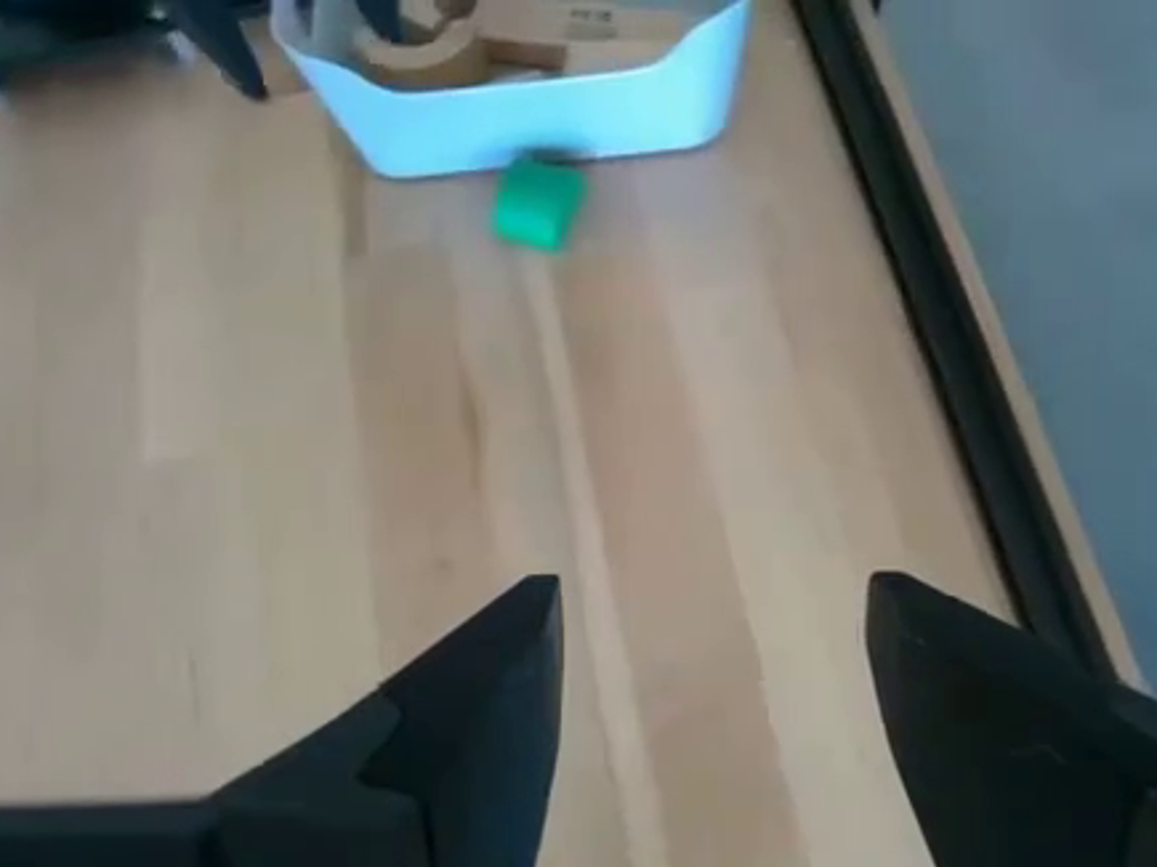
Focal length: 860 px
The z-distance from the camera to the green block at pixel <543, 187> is 15.3 inches.
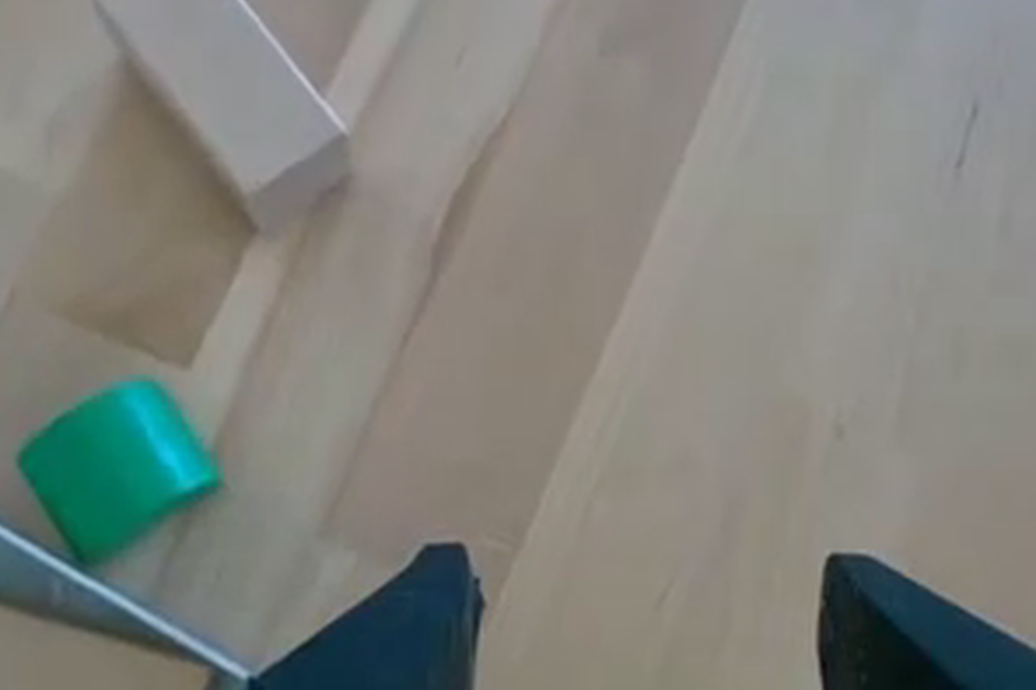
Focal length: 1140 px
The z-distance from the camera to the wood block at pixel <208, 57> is 10.7 inches.
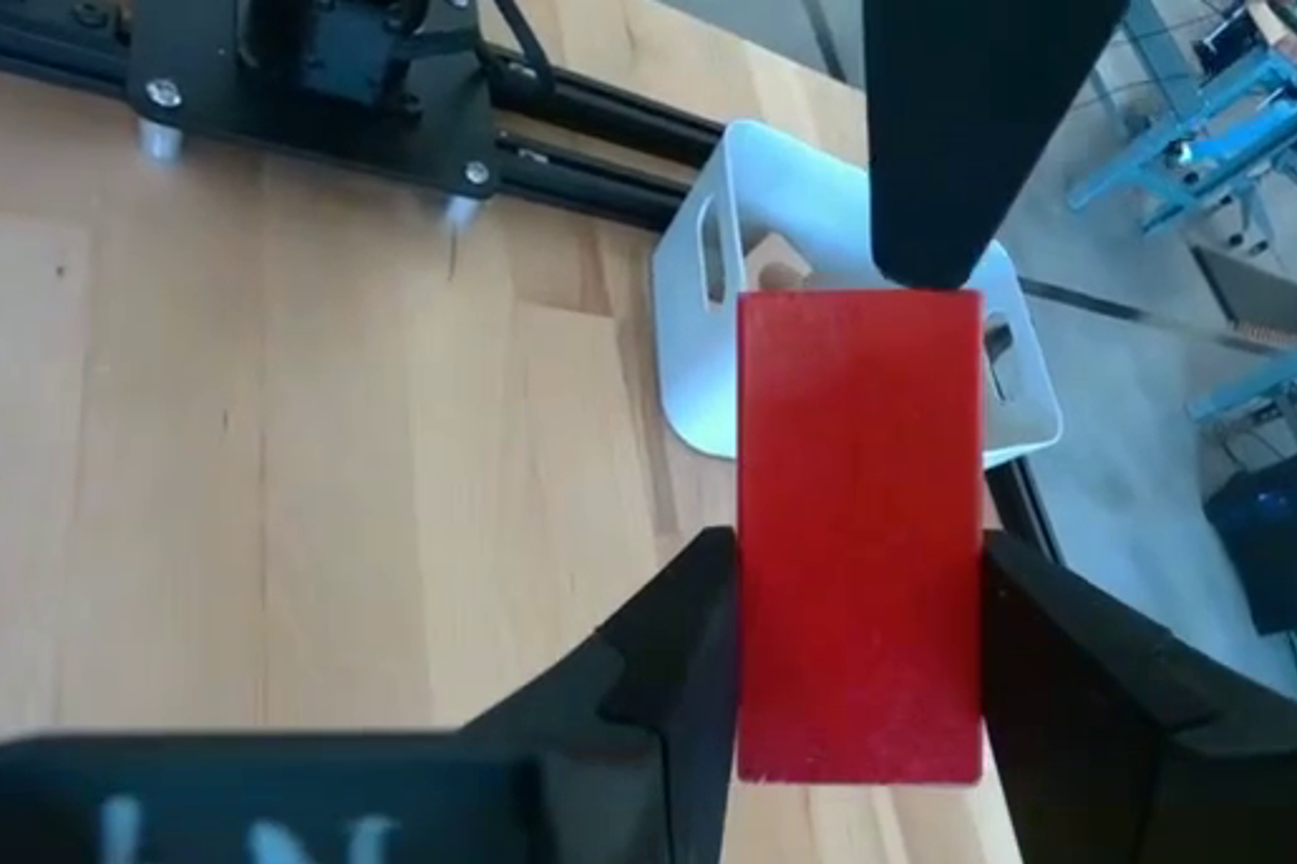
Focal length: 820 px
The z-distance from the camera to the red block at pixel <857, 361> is 4.0 inches.
